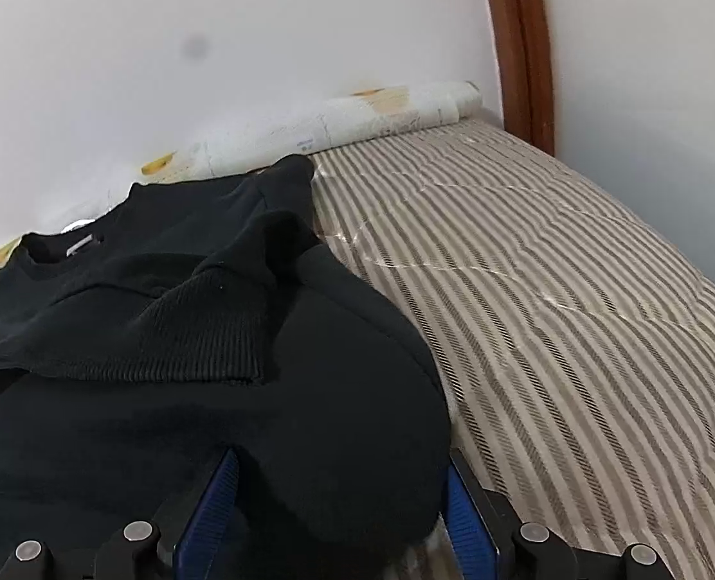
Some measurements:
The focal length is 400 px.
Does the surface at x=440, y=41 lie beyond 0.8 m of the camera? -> No
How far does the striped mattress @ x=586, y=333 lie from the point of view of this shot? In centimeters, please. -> Maybe 16 cm.
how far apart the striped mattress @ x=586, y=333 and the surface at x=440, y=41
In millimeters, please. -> Roughly 388 mm in a straight line.
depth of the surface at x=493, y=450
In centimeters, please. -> About 13 cm.
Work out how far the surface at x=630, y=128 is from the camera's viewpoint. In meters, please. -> The depth is 0.31 m.
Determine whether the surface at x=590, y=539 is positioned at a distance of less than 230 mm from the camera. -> Yes
